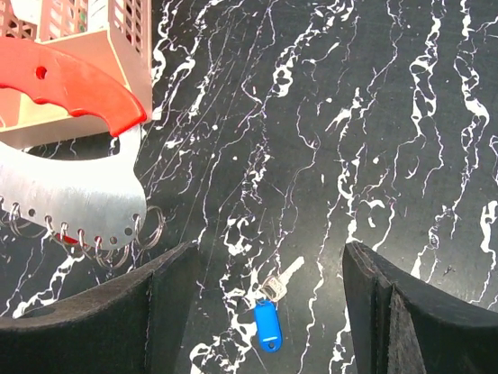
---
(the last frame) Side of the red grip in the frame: left.
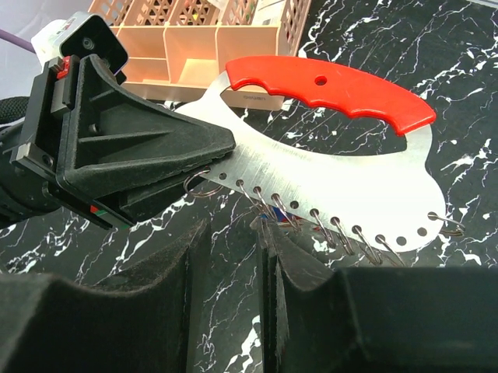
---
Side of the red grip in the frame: right.
